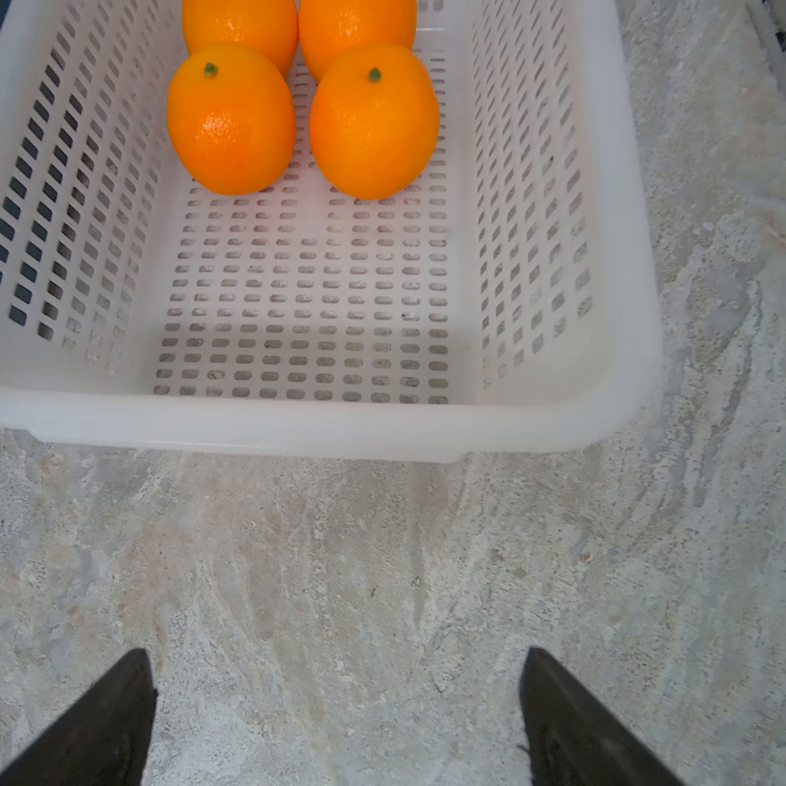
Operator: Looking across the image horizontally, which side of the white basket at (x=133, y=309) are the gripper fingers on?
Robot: right
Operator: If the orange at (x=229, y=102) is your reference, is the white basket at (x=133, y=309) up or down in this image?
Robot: down
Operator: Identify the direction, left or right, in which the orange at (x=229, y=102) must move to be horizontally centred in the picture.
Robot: right
